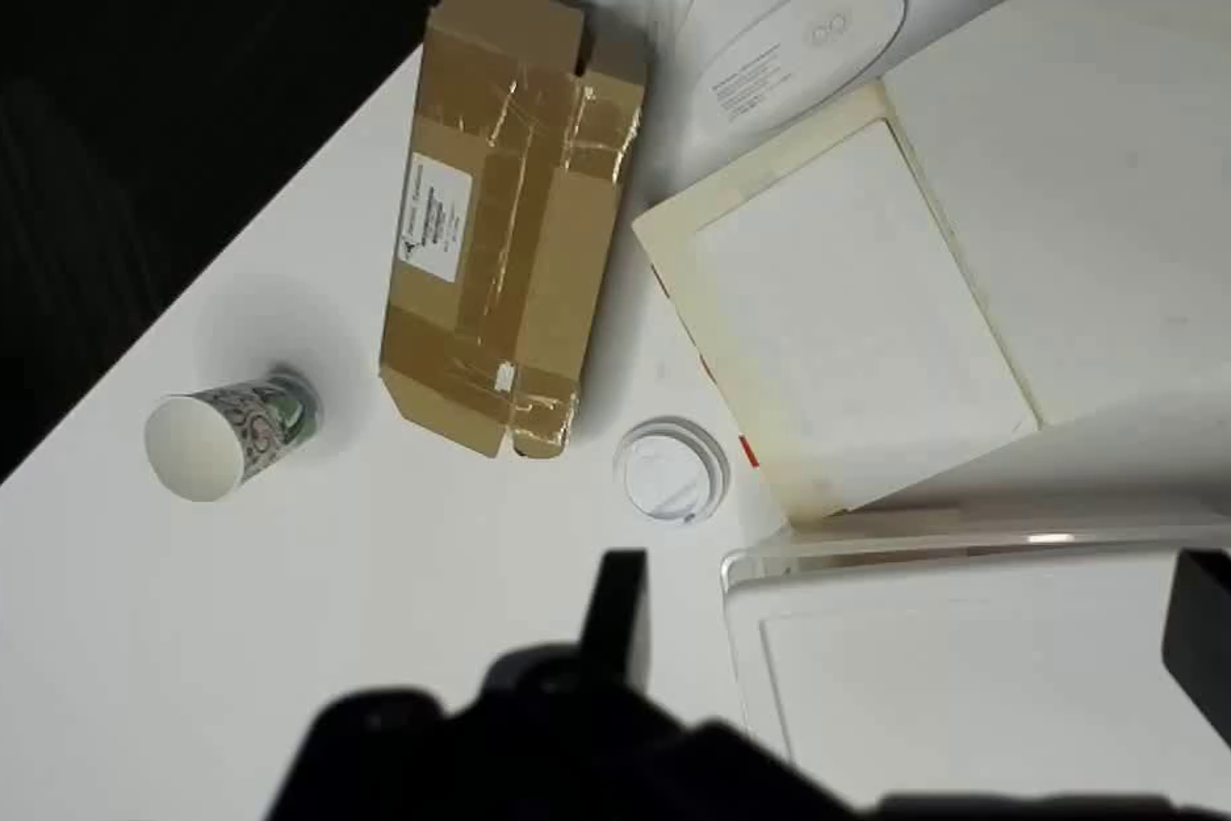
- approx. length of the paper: 21 cm
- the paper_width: 15 cm
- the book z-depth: 55 cm
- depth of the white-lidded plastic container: 59 cm
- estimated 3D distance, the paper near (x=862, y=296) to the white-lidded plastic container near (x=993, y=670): 25 cm
